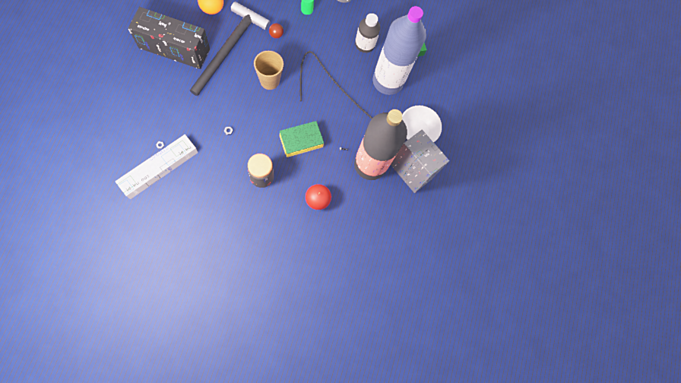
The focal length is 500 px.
depth reading for the box at (169, 37) (meters): 1.25
estimated depth of the surface at (290, 82) (meters): 1.35
the bottle at (380, 144) depth (from camera) (meters): 1.07
camera depth of the surface at (371, 23) (meters): 1.29
the surface at (468, 118) depth value (meters): 1.38
